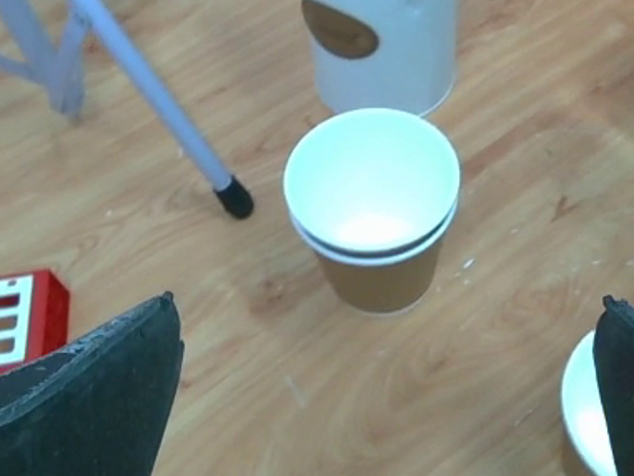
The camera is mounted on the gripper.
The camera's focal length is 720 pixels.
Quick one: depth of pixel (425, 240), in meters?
0.347

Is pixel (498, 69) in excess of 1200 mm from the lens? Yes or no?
No

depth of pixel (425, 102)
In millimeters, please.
506

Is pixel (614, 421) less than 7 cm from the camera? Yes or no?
No

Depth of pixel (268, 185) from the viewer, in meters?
0.499

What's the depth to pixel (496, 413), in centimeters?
39.5

